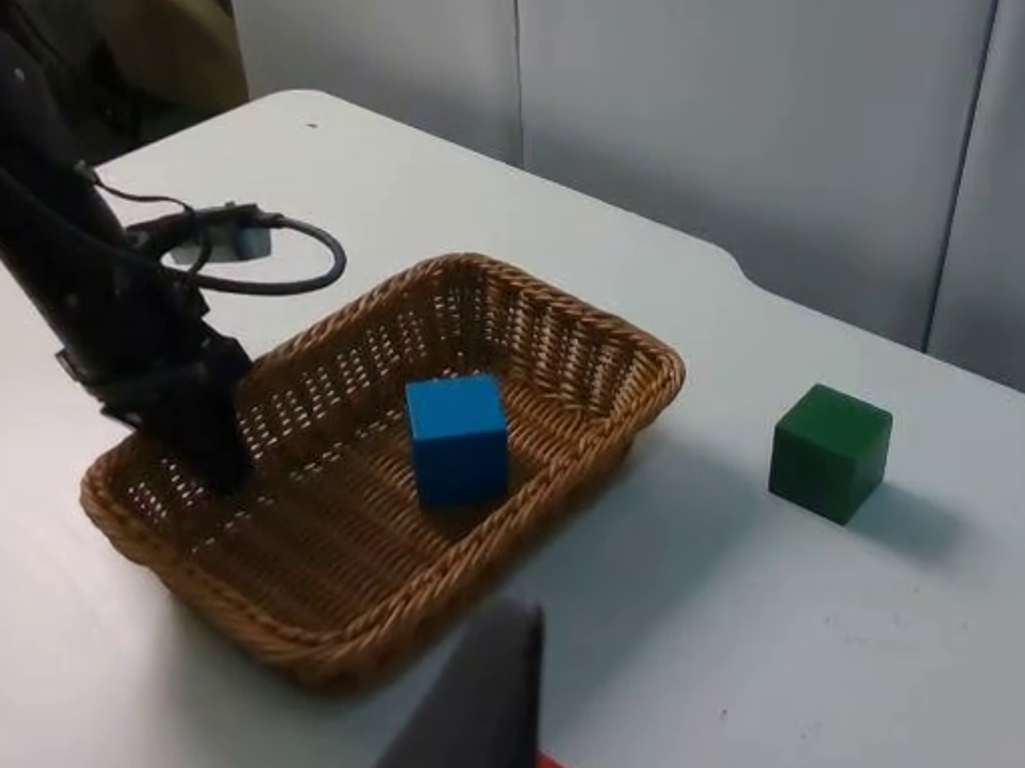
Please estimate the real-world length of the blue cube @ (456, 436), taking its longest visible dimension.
3in

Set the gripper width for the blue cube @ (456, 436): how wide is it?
2in

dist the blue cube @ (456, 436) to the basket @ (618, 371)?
5in

